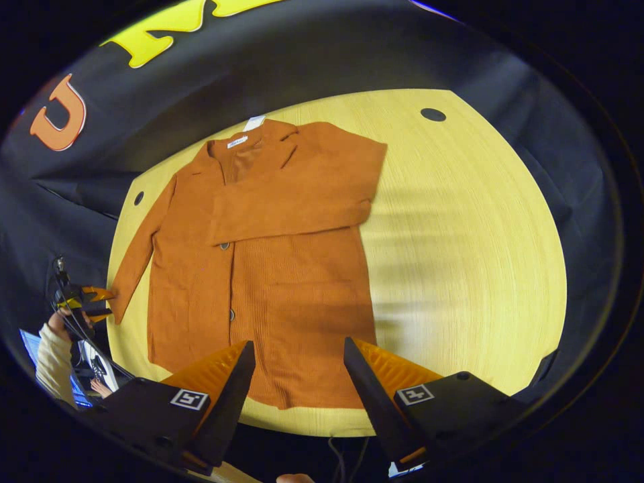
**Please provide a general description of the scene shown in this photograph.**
A rust-orange, long-sleeved garment with a collar and buttons lies spread out, with one sleeve folded across its front. It rests on a light wooden surface surrounded by dark fabric, with large colourful letters visible at the upper left. Two black and orange gripper fingers extend into the view from the bottom.

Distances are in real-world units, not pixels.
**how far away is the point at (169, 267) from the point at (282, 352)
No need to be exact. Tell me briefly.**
Looks like 299 mm.

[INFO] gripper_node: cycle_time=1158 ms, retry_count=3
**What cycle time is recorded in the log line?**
The recorded cycle time is 1158 ms.

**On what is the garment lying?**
On a light wooden table.

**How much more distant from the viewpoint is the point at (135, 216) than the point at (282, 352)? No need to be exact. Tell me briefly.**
The gap is 224 mm.

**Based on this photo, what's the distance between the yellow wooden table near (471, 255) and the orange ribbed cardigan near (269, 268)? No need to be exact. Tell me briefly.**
It's about 289 mm.

